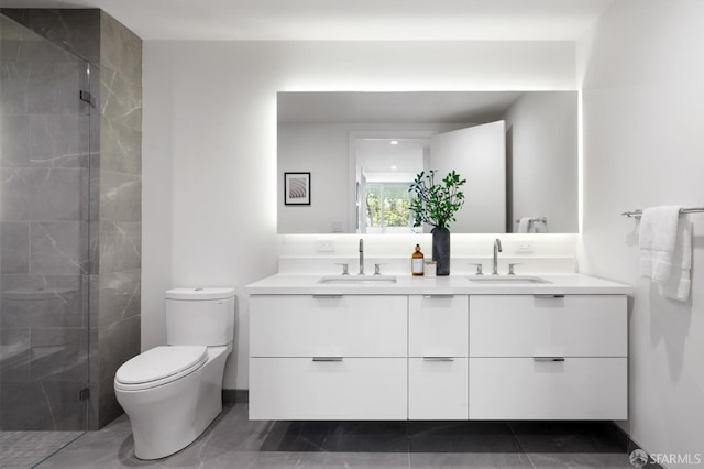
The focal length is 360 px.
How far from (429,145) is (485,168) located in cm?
39

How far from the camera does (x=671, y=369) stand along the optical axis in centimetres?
155

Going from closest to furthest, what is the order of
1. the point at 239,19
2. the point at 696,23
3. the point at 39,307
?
the point at 696,23 → the point at 39,307 → the point at 239,19

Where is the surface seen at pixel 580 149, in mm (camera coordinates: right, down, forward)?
(1458, -545, 2283)

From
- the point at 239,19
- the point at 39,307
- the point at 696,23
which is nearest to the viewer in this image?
the point at 696,23

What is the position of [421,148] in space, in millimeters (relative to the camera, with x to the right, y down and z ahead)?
(460, -569, 2354)

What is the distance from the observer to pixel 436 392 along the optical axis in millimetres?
1738

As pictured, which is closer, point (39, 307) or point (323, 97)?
point (39, 307)

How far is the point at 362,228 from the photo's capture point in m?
2.40

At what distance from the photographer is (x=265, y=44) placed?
238cm

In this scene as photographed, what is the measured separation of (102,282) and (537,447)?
2573mm

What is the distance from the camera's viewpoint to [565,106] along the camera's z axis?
2.30 m

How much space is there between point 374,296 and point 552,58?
1.98m

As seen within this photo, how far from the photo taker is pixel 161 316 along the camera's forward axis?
7.90 feet

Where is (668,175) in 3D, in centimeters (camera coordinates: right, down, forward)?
(138, -26, 156)

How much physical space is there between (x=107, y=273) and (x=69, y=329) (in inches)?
13.5

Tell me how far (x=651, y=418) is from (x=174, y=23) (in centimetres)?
335

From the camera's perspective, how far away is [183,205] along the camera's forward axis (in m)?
2.40

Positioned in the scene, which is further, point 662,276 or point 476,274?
point 476,274

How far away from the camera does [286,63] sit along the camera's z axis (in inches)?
93.5

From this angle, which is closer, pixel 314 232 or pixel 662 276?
pixel 662 276

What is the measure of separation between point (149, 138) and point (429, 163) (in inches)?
74.0

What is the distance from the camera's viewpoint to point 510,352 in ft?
5.71
